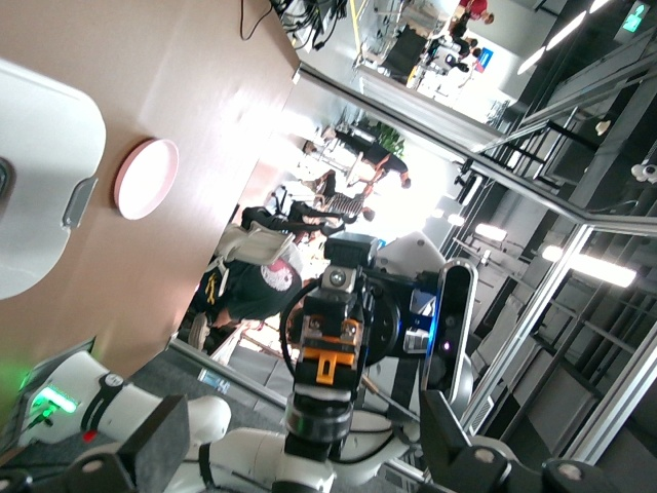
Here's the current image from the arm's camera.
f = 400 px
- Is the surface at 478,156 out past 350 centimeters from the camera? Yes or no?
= no
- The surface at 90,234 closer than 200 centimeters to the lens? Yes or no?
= yes
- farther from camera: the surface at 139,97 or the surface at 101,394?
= surface at 101,394
